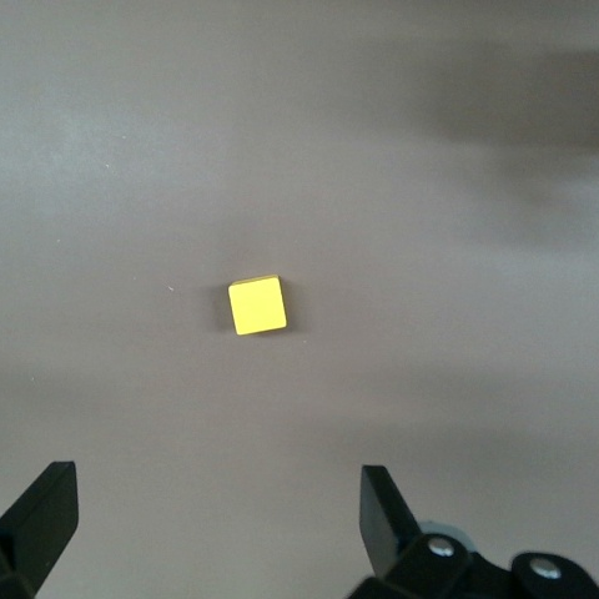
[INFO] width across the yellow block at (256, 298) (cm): 4.8
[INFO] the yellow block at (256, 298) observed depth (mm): 469
